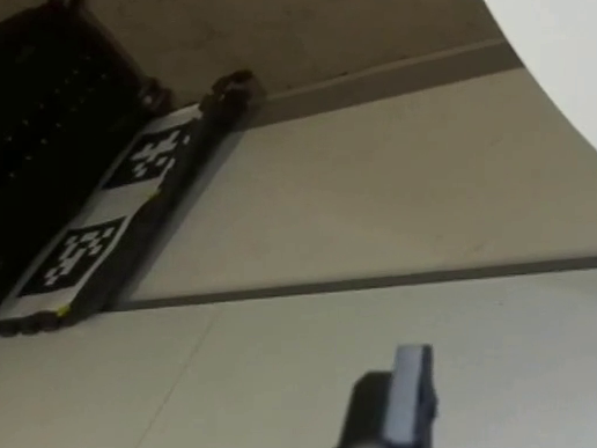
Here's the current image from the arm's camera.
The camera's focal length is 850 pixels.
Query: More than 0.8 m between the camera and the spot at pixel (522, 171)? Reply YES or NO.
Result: YES
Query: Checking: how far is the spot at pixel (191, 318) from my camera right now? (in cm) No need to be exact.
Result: Its depth is about 125 cm.
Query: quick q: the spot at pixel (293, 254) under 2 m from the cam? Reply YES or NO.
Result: YES
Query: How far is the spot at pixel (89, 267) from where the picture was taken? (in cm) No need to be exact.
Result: Depth: 152 cm.
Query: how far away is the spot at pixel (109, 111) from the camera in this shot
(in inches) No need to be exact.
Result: Somewhere near 74 in.
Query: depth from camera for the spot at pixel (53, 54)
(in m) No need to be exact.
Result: Maybe 1.84 m.
